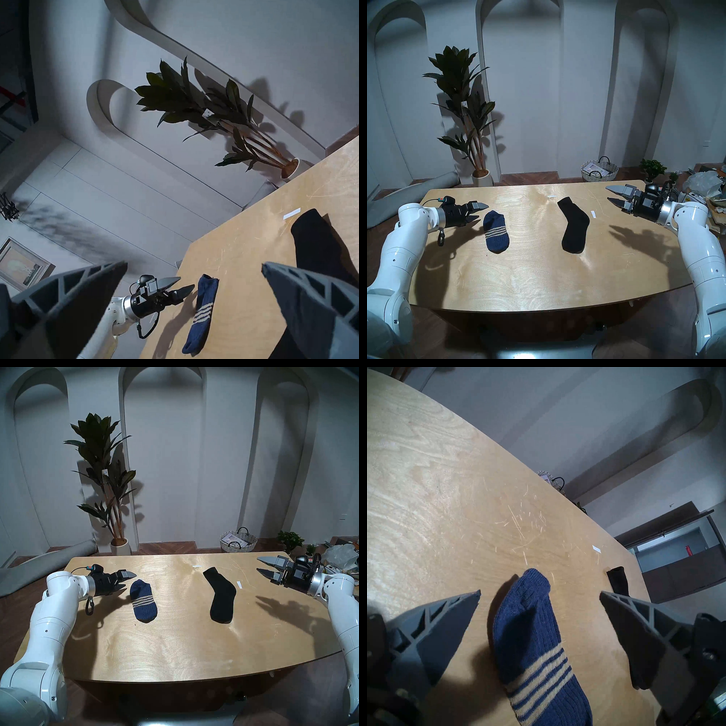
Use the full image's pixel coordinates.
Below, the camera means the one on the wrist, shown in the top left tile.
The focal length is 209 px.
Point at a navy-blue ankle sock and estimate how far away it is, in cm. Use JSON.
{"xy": [201, 315], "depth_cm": 50.1}
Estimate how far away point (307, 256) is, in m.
0.293
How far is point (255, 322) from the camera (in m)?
0.328
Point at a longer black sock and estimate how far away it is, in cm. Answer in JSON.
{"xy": [318, 252], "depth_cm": 27.3}
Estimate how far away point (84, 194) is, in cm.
247.5
